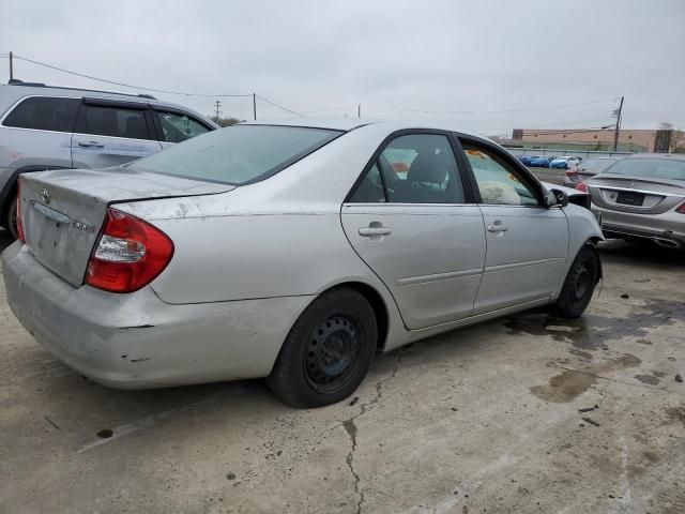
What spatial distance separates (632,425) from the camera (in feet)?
10.1

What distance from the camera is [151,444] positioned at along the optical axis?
106 inches

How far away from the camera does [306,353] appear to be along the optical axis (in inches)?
114

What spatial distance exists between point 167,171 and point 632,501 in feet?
9.05

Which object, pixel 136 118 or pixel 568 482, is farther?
pixel 136 118

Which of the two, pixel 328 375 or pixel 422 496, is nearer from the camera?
pixel 422 496

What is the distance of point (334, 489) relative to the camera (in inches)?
95.5

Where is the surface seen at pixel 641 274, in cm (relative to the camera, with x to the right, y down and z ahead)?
(362, 21, 704)

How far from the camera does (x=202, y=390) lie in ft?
10.7

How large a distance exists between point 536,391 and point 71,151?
5164 millimetres

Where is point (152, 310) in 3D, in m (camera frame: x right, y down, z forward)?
(-0.76, 0.21, 2.34)

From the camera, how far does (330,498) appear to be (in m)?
2.37

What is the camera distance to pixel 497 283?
3.90m

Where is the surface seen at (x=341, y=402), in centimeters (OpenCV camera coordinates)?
(0, 79, 315)

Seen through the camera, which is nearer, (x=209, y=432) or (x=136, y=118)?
(x=209, y=432)

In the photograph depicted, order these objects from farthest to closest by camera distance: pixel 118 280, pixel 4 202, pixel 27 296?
pixel 4 202 → pixel 27 296 → pixel 118 280

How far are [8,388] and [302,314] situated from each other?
1.70 metres

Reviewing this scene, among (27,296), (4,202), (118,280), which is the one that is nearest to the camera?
(118,280)

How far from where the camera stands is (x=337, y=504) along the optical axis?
7.66ft

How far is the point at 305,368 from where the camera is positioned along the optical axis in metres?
2.92

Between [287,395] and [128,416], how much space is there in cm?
81

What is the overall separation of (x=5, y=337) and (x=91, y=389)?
1.07 meters

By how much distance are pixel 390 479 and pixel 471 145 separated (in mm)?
2320
